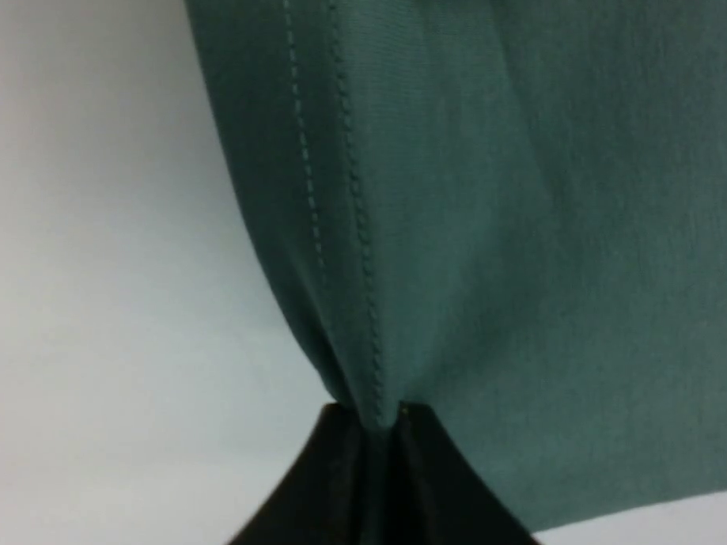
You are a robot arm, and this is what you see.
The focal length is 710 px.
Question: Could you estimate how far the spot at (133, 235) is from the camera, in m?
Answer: Depth: 0.148 metres.

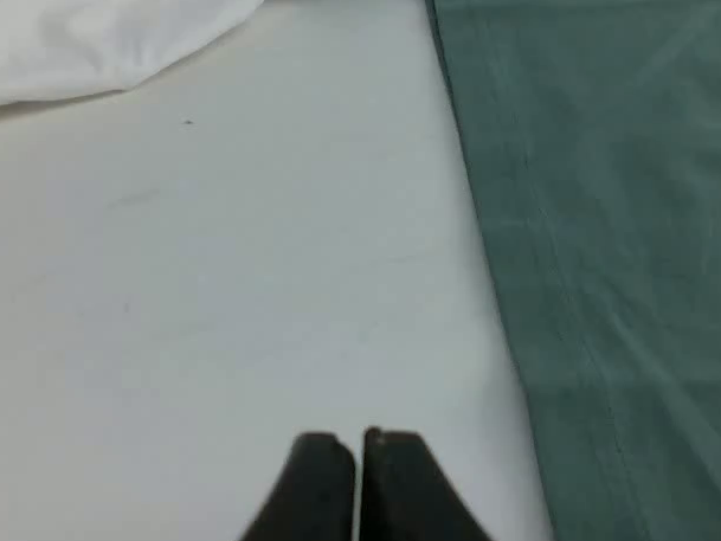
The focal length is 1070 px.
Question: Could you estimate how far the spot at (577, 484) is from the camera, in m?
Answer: Depth: 0.271 metres.

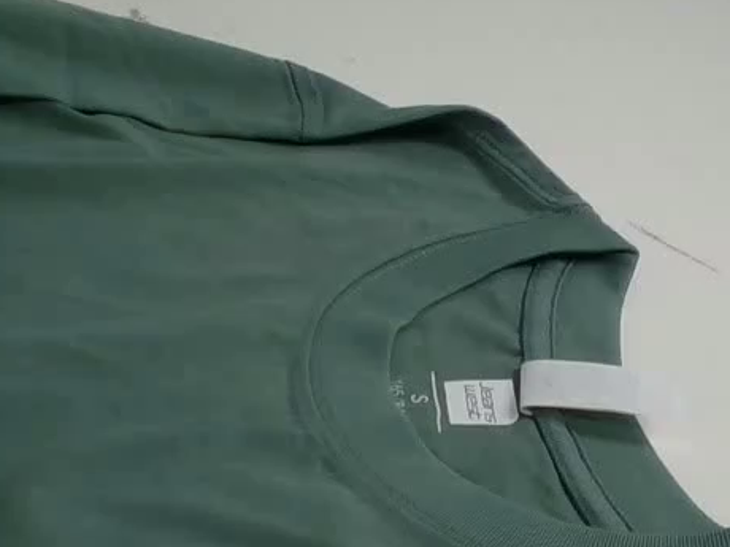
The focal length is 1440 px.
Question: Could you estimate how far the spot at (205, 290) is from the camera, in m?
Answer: Depth: 0.435 metres.

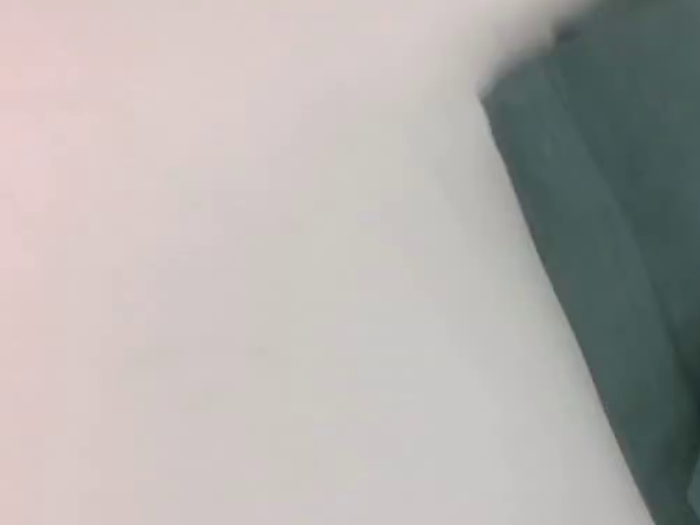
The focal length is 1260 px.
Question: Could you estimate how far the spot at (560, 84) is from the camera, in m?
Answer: Depth: 0.264 metres.

